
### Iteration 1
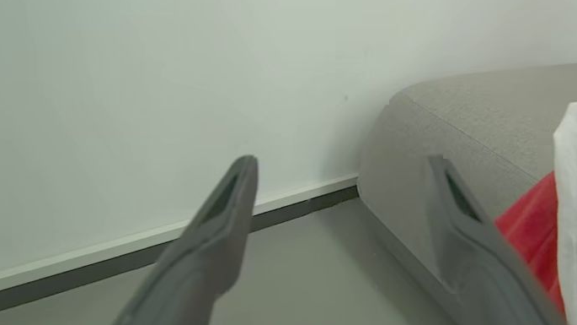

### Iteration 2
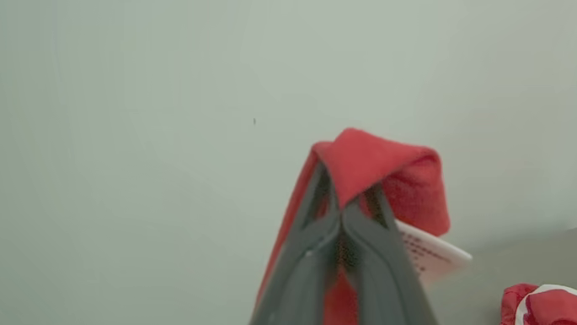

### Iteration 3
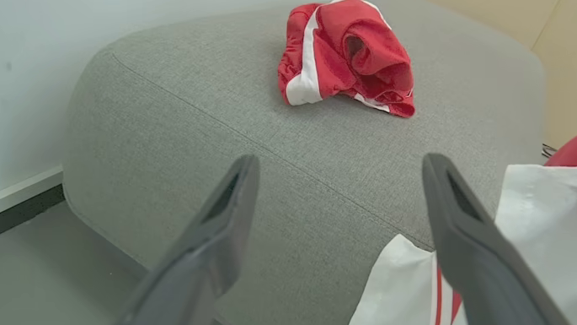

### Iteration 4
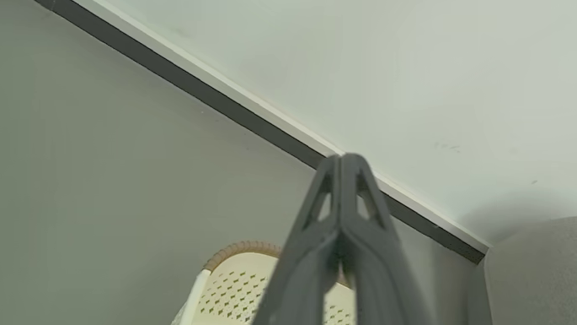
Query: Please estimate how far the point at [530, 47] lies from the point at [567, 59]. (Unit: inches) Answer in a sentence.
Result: The distance of the point at [530, 47] from the point at [567, 59] is about 2.7 in.
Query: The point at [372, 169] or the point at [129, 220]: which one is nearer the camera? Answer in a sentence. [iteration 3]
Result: In the comparison between the point at [372, 169] and the point at [129, 220], the closer to the camera is the point at [372, 169].
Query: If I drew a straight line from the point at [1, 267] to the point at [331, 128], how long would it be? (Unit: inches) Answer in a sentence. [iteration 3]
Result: As the crow flies, the point at [1, 267] to the point at [331, 128] is 20.1 in.
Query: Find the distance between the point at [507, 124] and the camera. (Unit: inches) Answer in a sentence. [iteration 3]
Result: The range from the camera to the point at [507, 124] is 22.4 in.
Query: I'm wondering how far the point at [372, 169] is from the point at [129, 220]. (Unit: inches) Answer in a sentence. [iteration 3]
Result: Taking depth into account, the point at [129, 220] and the point at [372, 169] are 12.0 in apart.
